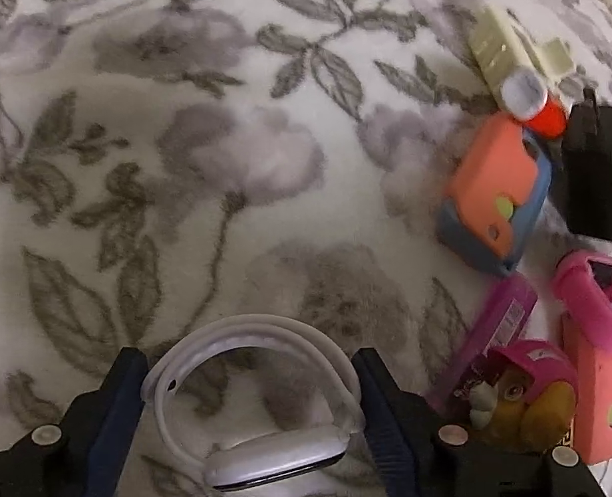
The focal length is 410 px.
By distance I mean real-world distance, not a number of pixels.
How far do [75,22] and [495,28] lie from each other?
0.713ft

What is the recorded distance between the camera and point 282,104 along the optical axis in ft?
0.54

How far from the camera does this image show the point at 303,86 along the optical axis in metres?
0.17

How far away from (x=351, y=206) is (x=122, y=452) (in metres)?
0.12

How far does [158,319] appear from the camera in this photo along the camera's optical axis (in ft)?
0.44

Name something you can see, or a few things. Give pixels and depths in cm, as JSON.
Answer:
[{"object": "white smartwatch", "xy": [277, 462], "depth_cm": 8.8}, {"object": "purple bar", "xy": [489, 336], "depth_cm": 13.8}]

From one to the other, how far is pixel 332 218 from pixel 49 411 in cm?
12.8

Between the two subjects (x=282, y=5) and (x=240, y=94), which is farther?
(x=282, y=5)

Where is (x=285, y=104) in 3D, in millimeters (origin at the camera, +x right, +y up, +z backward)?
(-7, 61, -166)

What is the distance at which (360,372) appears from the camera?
10.7cm

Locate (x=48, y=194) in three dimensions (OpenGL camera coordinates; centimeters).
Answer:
(-10.2, 2.2, -14.0)

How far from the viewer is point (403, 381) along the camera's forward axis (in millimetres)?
140

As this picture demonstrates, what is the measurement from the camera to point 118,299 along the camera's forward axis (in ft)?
0.44

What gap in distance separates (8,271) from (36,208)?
0.091 feet

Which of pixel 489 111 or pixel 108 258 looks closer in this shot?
pixel 108 258

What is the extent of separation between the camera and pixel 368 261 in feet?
0.49

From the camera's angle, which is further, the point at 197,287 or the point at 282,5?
the point at 282,5

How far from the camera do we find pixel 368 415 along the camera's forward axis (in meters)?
0.10
